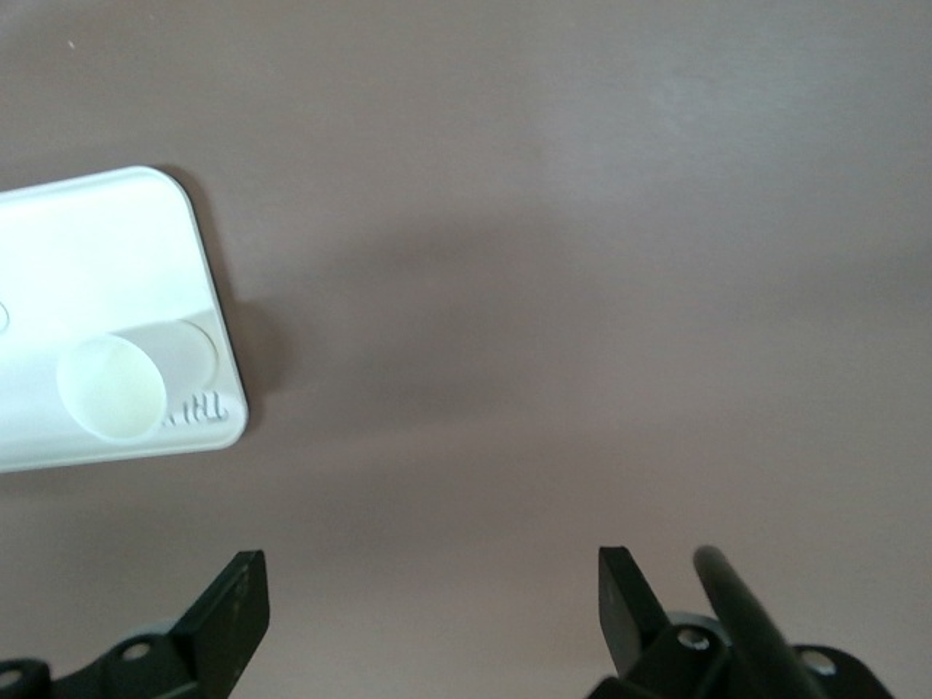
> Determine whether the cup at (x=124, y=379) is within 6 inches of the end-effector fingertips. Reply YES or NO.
NO
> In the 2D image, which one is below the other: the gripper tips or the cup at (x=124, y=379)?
the gripper tips
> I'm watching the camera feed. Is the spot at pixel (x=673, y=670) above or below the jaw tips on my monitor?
below
